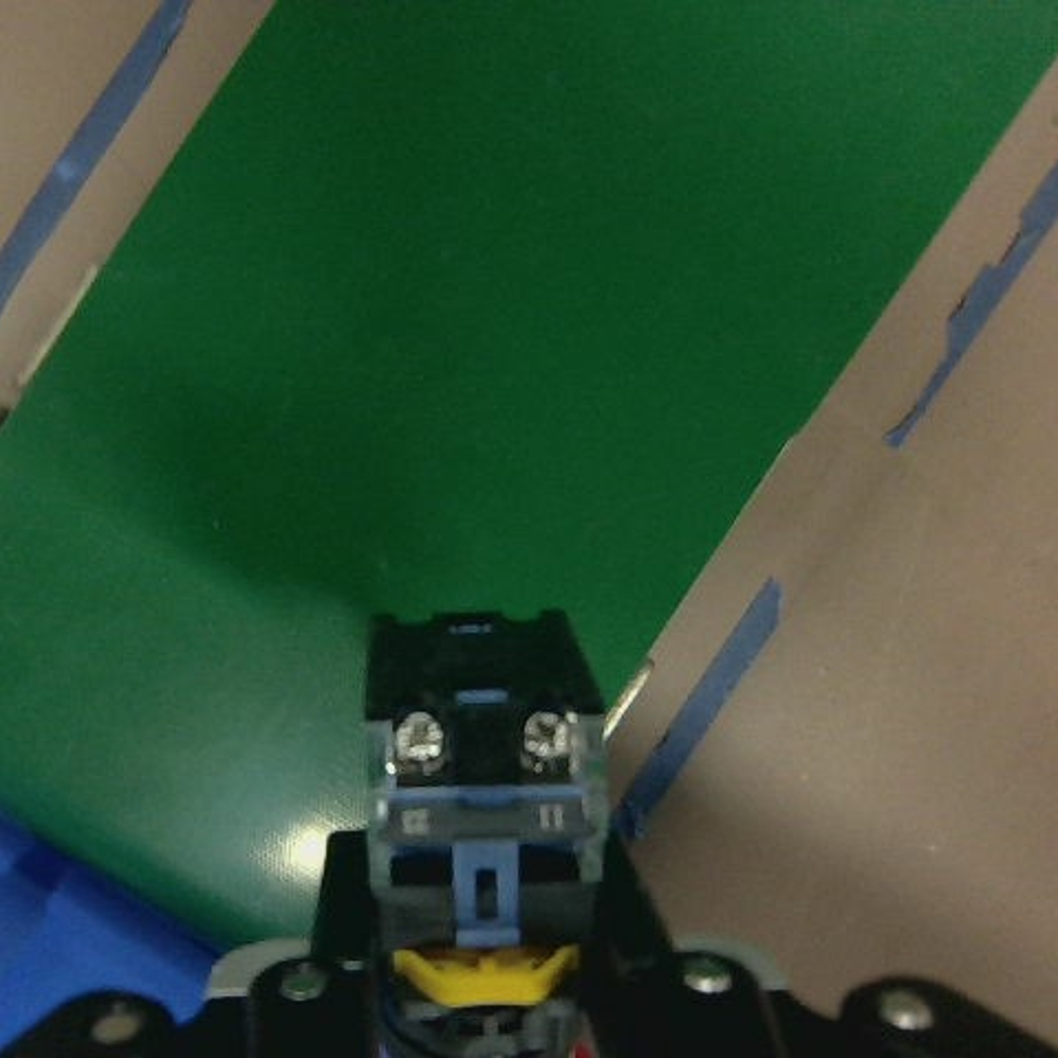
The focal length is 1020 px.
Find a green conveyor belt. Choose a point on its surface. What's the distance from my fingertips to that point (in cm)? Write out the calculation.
Where the fingertips would meet: pixel (472, 898), depth: about 16.0 cm
Green conveyor belt: pixel (488, 287), depth: about 21.9 cm
Ahead = object depth - fingertip depth = 21.9 - 16.0 = 5.9 cm
Right of the fingertips: about 0.8 cm
Down from the fingertips: about -11.0 cm
Distance = sqrt(ahead^2 + right^2 + down^2) = sqrt(5.9^2 + 0.8^2 + (-11.0)^2) = 12.5 cm
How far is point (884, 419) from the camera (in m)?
0.290
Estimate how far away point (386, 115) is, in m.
0.218
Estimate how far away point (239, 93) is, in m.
0.219
